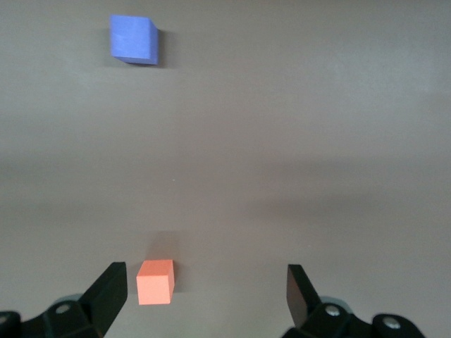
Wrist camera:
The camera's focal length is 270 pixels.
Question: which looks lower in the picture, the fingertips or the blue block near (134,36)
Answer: The fingertips are lower in the picture.

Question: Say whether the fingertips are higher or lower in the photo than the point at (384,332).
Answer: In the photo, the fingertips appear higher than the point at (384,332).

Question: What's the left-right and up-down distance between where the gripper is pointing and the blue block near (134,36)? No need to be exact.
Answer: Correction is 130 millimeters to the left and 235 millimeters up.

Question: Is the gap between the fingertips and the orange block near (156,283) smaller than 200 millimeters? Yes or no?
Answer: no

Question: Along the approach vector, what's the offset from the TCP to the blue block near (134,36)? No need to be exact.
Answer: 285 millimeters in the pointing direction.

